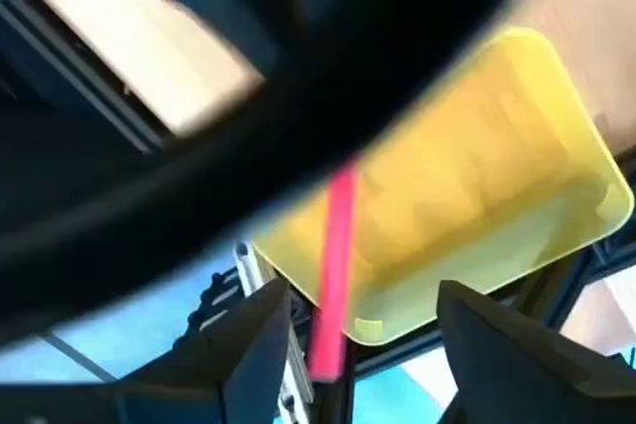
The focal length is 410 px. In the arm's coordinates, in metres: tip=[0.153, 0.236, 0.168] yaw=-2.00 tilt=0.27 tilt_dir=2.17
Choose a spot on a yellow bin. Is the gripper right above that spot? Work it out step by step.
Yellow bin: pixel (495, 189)
Going straight down, the gripper lands at: (388, 97)
Offset right in the picture ≈ 0.079 m
Offset up in the picture ≈ -0.059 m
Picture right, in the arm's axes = (cos(yaw), sin(yaw)) = (cos(-2.00), sin(-2.00)) = (-0.416, -0.909)
Picture up, in the arm's axes = (-sin(yaw), cos(yaw)) = (0.909, -0.416)
Move = offset right · picture right + offset up · picture up = 0.079 · (-0.416, -0.909) + (-0.059) · (0.909, -0.416) = (-0.086, -0.047) m
Goal = tip + move = (0.153, 0.236) + (-0.086, -0.047) = (0.067, 0.189) m
Distance to move = √((-0.086)² + (-0.047)²) = 0.098 m
Lined up (within 0.02 m)? 0.098 ≥ 0.02, so no
